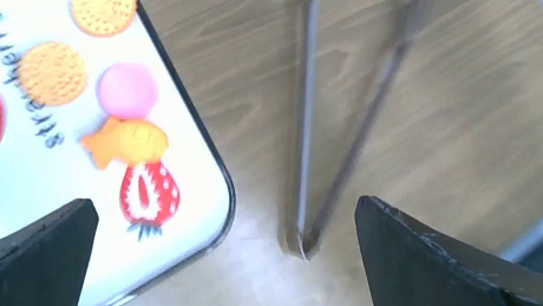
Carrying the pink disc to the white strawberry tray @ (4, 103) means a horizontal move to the left in the frame.
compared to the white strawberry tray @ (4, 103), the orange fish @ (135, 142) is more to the right in this shot.
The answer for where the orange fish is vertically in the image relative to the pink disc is down.
